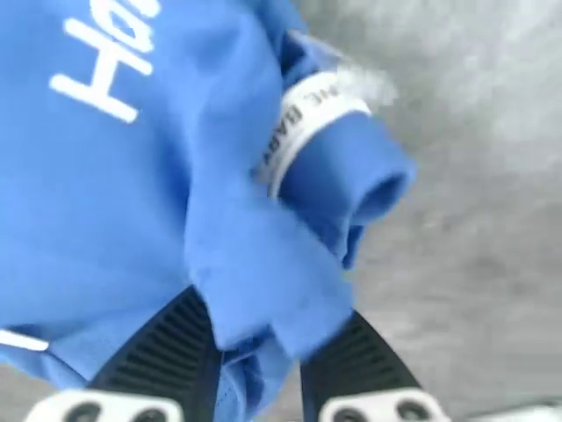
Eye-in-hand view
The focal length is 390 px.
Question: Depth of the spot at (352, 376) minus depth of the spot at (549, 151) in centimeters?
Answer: -2.4 centimeters

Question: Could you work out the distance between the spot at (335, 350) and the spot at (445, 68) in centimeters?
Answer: 7.6 centimeters

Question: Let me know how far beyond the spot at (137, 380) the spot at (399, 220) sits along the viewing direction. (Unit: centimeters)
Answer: 4.3 centimeters

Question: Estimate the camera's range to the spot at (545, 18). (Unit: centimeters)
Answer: 9.3 centimeters

